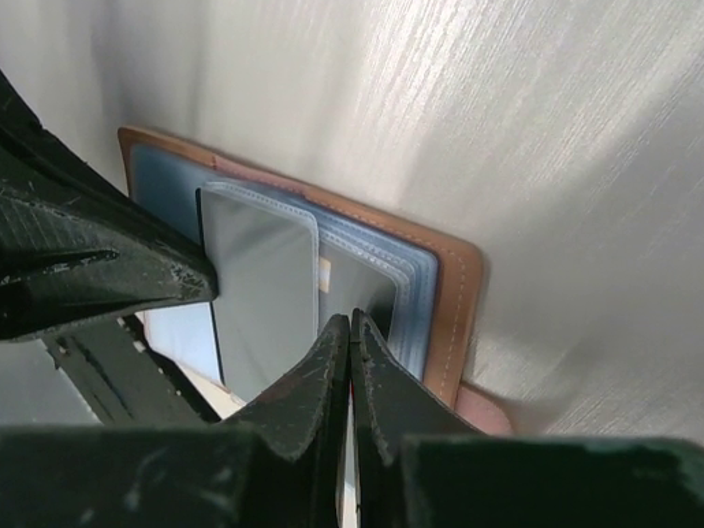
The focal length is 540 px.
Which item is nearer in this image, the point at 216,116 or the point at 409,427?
the point at 409,427

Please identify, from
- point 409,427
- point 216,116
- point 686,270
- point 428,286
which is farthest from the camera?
point 216,116

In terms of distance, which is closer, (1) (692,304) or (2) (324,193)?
(1) (692,304)

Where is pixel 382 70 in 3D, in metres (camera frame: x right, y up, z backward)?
(0.007, 0.047, -0.129)

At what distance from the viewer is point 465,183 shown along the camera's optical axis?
125 millimetres

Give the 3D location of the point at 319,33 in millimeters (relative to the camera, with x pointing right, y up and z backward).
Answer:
(-8, 60, -138)

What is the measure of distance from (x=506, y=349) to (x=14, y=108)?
175mm

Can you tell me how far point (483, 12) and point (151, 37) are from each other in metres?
0.129

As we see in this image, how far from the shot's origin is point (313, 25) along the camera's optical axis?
13.8 cm

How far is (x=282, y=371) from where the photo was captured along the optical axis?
0.188m

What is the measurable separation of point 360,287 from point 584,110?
7.3 centimetres

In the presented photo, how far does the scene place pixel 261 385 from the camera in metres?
0.200

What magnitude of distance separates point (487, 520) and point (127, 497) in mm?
21

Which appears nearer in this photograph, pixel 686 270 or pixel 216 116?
pixel 686 270

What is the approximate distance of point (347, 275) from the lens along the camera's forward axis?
15.0 cm

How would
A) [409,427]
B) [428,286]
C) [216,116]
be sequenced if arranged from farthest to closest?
[216,116], [428,286], [409,427]

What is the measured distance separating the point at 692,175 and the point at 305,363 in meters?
0.079

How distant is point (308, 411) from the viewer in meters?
0.083

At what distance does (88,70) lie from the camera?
0.739 ft

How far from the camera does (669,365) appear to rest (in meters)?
0.108

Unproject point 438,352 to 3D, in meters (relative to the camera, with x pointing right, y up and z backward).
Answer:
(0.023, -0.023, -0.143)

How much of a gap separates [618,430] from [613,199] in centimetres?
5.4

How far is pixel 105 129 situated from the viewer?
0.233 meters
